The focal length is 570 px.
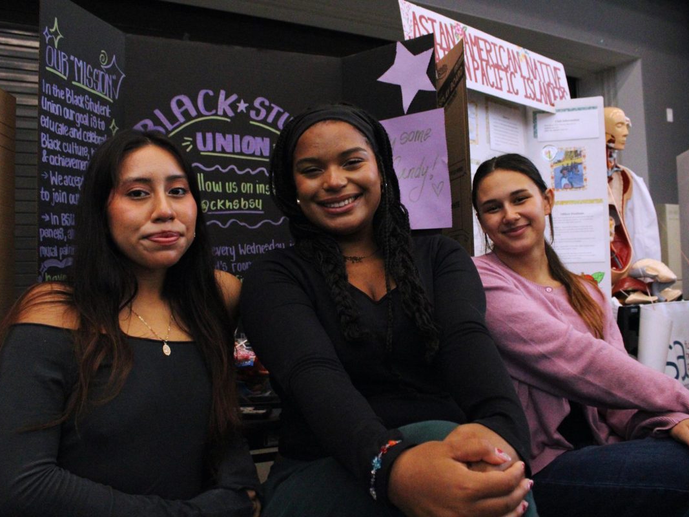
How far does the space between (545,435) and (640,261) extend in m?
1.97

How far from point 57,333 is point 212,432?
15.8 inches

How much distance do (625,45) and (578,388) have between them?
16.4 ft

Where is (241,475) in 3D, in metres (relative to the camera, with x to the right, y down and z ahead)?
(-0.24, 0.49, 1.29)

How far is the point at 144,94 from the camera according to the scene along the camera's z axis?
2.18 meters

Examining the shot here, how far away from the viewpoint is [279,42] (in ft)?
14.0

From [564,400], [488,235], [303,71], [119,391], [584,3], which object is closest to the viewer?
[119,391]

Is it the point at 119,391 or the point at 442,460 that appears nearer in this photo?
the point at 442,460

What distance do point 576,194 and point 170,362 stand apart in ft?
8.03

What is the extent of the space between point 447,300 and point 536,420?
1.64ft

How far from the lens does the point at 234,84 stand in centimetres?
233

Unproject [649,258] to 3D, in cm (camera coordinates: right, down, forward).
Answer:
(178, 0, 333)

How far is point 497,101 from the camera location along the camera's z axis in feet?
9.37

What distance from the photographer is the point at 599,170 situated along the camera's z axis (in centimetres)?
298

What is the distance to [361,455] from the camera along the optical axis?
1.01 metres

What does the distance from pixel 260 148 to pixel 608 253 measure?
1.88m

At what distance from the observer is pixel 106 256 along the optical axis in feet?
4.24

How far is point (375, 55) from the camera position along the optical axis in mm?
2347

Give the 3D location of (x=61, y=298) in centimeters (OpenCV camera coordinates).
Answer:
(-61, 9, 122)

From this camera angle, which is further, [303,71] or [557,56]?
[557,56]

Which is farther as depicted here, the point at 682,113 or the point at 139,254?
the point at 682,113

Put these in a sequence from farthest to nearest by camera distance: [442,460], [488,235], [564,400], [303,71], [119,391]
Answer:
[303,71]
[488,235]
[564,400]
[119,391]
[442,460]

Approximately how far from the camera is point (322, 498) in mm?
1125
